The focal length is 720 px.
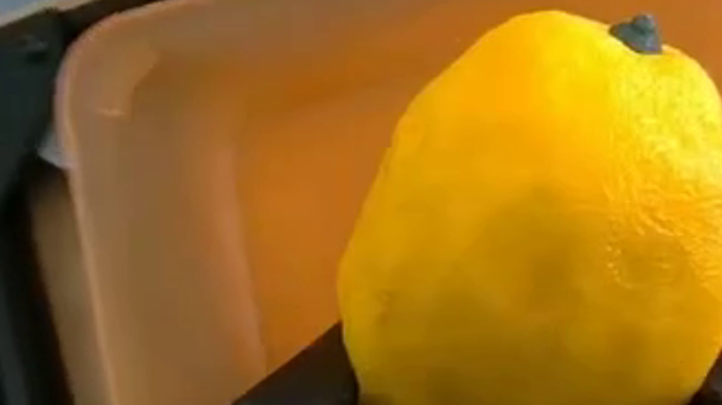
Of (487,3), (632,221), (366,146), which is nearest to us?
(632,221)

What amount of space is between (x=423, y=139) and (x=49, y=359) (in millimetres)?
191

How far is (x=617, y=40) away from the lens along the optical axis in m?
0.076

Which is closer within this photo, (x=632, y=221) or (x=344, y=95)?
(x=632, y=221)

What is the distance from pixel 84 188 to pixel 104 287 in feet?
0.079

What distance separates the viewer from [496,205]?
0.073 meters

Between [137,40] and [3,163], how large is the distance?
7.6 cm

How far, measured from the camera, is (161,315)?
0.638ft

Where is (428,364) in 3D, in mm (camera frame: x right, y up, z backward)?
(8, -18, -79)

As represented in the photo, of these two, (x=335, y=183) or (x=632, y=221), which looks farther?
(x=335, y=183)

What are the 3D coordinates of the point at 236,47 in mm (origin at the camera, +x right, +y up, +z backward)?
(-33, 42, -199)

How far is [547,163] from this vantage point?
0.071 m

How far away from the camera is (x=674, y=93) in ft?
0.242

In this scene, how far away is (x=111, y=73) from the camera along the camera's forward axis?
0.183 metres

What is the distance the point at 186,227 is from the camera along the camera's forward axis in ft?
0.717

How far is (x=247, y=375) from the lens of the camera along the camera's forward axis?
0.223m

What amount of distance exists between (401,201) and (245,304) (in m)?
0.155

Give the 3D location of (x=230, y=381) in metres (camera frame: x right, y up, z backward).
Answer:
(-0.039, -0.054, -0.217)

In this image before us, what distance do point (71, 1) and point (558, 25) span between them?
199 millimetres

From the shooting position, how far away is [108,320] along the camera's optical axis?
0.572 feet

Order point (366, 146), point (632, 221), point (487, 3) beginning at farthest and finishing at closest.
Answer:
point (366, 146) → point (487, 3) → point (632, 221)

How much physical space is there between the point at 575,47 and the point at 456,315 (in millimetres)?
31
